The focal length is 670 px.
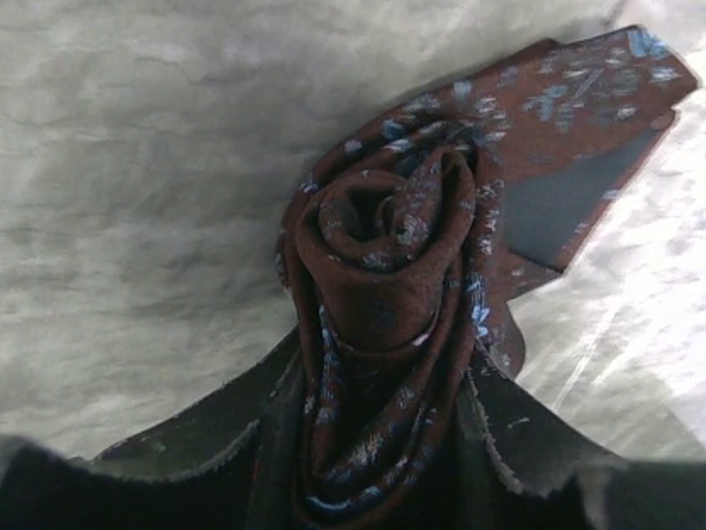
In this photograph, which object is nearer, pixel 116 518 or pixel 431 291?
pixel 116 518

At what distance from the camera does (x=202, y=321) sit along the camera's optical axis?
16.2cm

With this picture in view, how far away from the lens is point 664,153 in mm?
194

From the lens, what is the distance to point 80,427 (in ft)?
0.548

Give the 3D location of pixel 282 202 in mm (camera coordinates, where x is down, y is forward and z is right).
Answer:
(-14, 149, -15)

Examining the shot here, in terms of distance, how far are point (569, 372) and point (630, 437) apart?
10.0 cm

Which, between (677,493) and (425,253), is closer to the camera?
(677,493)

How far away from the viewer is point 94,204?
13.2 centimetres

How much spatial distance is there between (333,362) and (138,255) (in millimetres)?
51

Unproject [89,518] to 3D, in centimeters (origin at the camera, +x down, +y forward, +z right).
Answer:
(1.6, 4.5, -1.7)

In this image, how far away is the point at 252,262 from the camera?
15.6 cm

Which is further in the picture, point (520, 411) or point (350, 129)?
point (350, 129)

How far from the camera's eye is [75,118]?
0.120 meters

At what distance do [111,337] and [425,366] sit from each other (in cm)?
7.7

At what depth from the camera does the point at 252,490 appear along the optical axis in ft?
0.239

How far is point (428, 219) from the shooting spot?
0.119 metres

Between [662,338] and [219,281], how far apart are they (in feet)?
0.662
